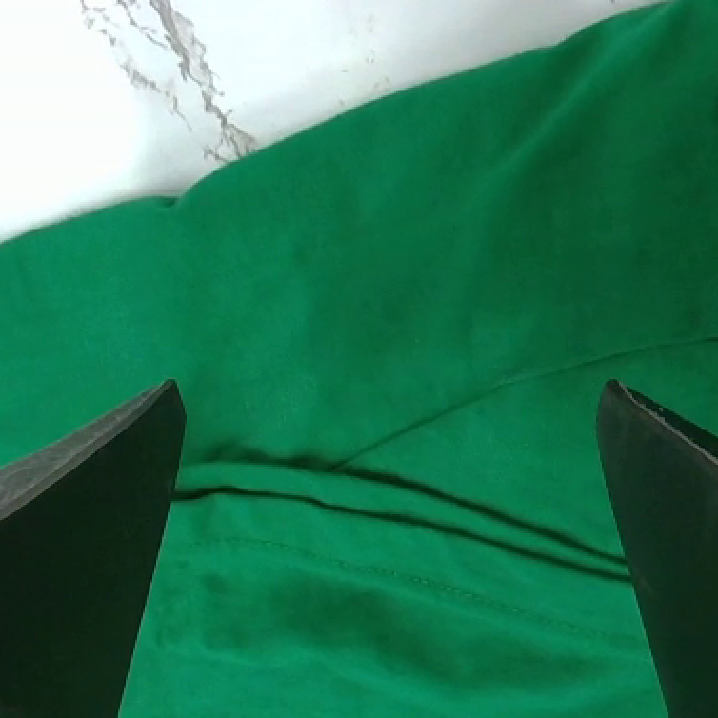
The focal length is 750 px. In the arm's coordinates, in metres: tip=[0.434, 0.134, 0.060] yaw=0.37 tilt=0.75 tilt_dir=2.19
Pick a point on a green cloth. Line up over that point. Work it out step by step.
Green cloth: at (393, 309)
Where the gripper would land: (422, 363)
Error right in the image ~ -0.008 m
Error up in the image ~ 0.014 m
Image right, in the arm's axes = (cos(yaw), sin(yaw)) = (cos(0.37), sin(0.37)) = (0.932, 0.362)
Image up, in the arm's axes = (-sin(yaw), cos(yaw)) = (-0.362, 0.932)
Move = error right * image right + error up * image up = -0.008 * (0.932, 0.362) + 0.014 * (-0.362, 0.932) = (-0.013, 0.010) m
New position = tip + move = (0.434, 0.134) + (-0.013, 0.010) = (0.421, 0.144) m
Distance to move = sqrt((-0.013)**2 + 0.010**2) = 0.016 m
Lined up already (within 0.02 m)? 0.016 < 0.02, so yes
